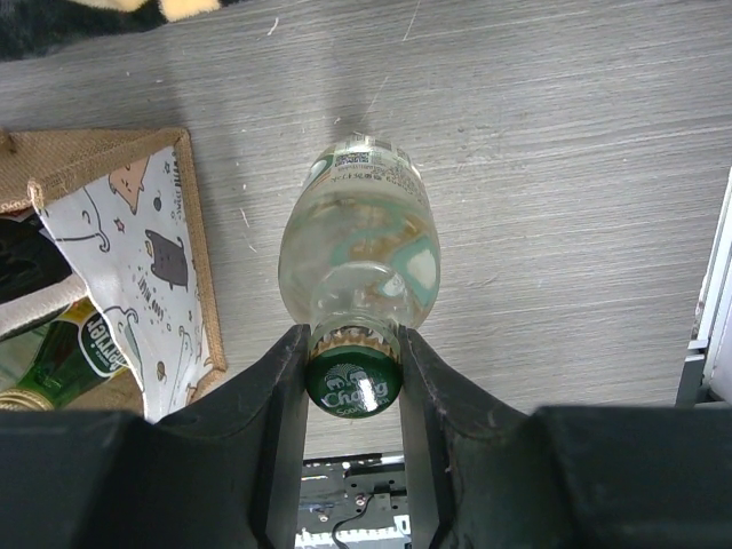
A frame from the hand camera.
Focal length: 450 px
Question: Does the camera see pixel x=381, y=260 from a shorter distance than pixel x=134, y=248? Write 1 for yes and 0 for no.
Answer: 1

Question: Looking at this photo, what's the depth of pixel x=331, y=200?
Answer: 17.2 cm

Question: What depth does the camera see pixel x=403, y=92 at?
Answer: 31.6 cm

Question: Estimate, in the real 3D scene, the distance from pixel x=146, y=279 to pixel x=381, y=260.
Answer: 17.3 cm

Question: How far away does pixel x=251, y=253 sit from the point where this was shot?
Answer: 36.8 cm

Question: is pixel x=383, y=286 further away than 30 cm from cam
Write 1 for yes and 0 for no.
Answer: 0

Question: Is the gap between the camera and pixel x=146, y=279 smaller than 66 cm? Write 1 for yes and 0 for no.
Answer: 1

